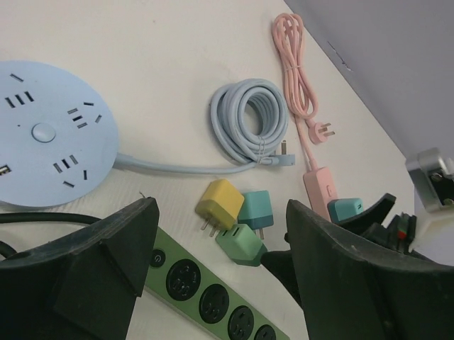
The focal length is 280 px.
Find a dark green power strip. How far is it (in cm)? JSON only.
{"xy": [179, 279], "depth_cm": 25.0}
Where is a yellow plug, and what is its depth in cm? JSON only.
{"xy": [220, 205], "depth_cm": 29.8}
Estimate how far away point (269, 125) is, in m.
0.371
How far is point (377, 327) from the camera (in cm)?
6.0
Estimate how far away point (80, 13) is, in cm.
25.8
